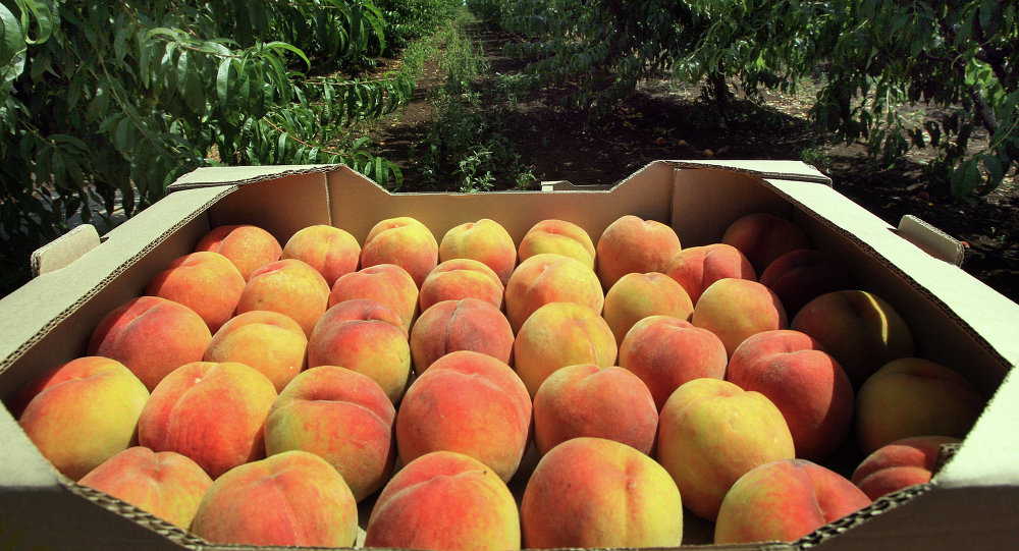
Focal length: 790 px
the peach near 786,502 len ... 6.8 cm
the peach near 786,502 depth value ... 37.3 cm
